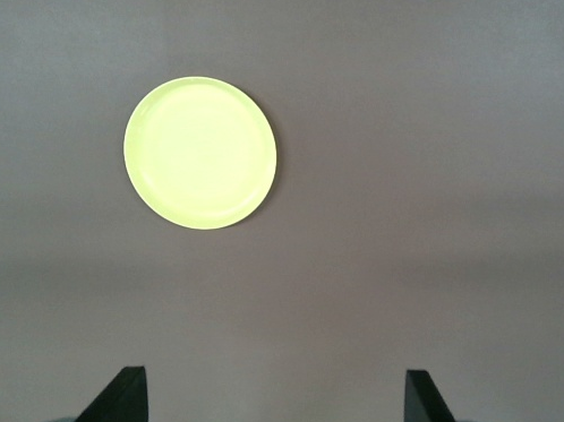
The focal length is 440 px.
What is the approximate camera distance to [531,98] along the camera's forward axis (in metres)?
0.514

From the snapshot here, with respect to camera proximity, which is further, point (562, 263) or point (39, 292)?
point (39, 292)

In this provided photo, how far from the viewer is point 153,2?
51.9 centimetres

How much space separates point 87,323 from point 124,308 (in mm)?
59

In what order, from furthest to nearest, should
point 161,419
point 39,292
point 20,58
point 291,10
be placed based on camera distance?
1. point 161,419
2. point 39,292
3. point 20,58
4. point 291,10

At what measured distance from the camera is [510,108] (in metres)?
0.518

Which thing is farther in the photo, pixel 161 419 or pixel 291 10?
pixel 161 419

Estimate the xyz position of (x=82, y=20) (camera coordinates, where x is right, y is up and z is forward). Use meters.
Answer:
(-0.233, 0.223, 0.530)

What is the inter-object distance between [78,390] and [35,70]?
0.451 metres

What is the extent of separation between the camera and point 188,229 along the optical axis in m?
0.585

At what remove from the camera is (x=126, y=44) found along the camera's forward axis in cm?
53.3

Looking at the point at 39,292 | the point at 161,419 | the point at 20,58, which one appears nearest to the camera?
the point at 20,58

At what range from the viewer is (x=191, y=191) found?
22.40 inches

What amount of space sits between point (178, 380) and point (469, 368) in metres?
0.423

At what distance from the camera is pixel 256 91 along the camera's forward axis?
21.06 inches

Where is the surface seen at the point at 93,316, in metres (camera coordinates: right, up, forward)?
(-0.264, -0.148, 0.627)

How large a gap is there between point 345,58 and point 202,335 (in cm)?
41.7

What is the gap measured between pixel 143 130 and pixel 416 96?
335 mm

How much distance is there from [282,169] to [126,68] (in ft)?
0.729

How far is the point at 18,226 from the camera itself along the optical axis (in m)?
0.600

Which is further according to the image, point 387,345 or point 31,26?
point 387,345

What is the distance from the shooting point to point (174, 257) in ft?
1.957

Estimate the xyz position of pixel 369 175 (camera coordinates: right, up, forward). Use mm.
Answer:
(111, 44, 551)
